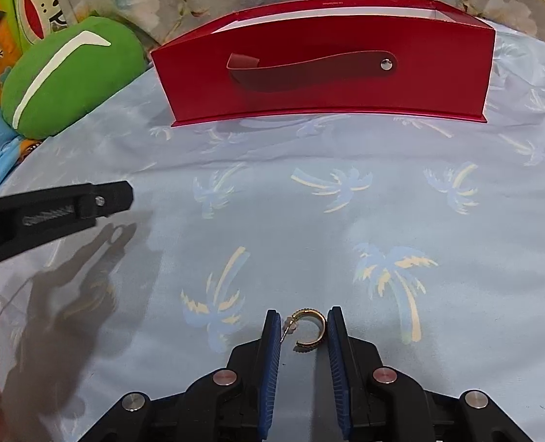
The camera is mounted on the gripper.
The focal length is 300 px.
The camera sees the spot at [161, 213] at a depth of 8 inches.
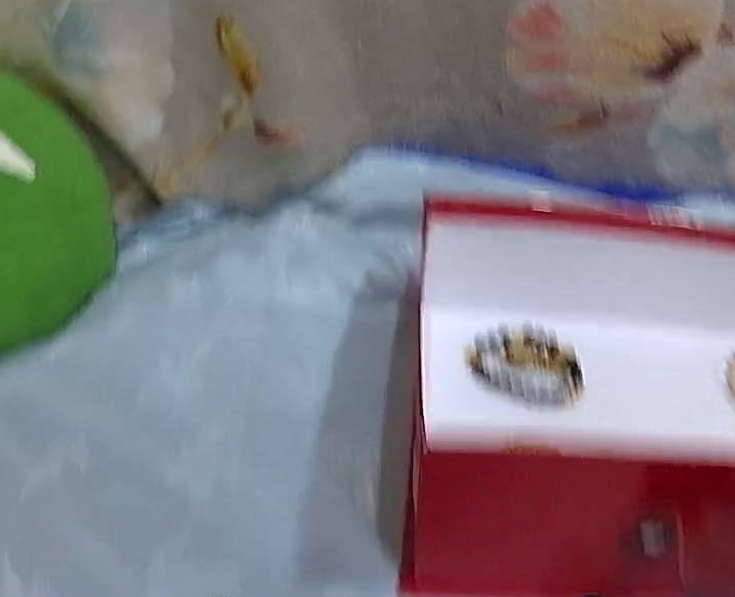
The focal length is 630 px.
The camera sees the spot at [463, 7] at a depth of 18 inches.
